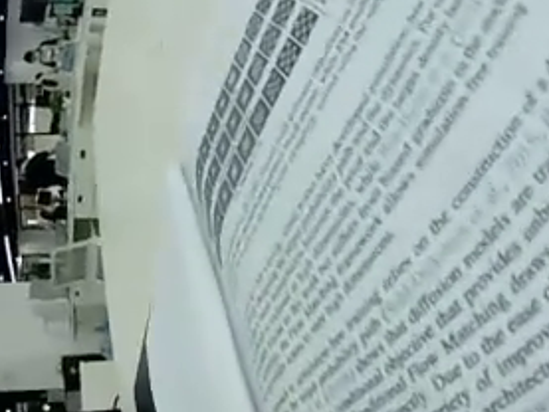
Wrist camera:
From where this photo was taken, how far away is the spot at <151, 268> in mm? A rough figure will do. Answer in a sentence.
Answer: That's 290 mm.
Measure how far the spot at <141, 127> and the printed page at <500, 240> are from each other. Report lengths in mm. A rough figure will do. Tell me briefly.
Answer: Looks like 322 mm.
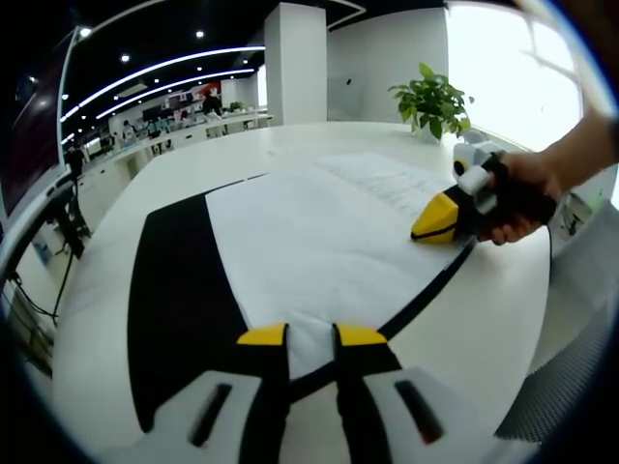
From where this photo was taken, how far away is the green plant at <431, 96> in mm? A rough figure will do. Answer in a sentence.
Answer: That's 610 mm.
Measure how far the spot at <403, 327> and the spot at <215, 291> are from each other. Report lengths in mm. A rough figure will do. Tell me briefly.
Answer: Looks like 146 mm.
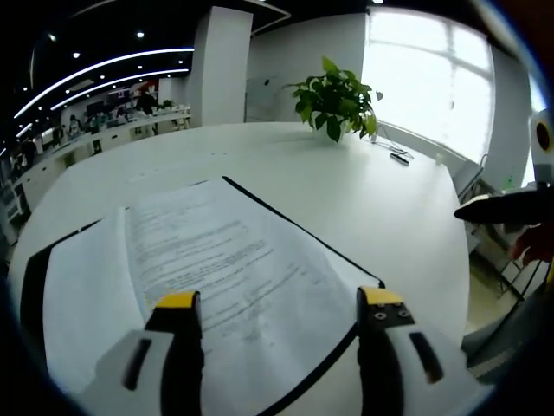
From where this photo was taken, how far away is the printed page at <235, 261> in mm? A rough figure will do. Answer in a sentence.
Answer: That's 164 mm.
Measure how far the spot at <158, 220> and the printed page at <235, 261> are from each other. Report lengths in mm. A rough figure will do. Tell me briefly.
Answer: Looks like 122 mm.
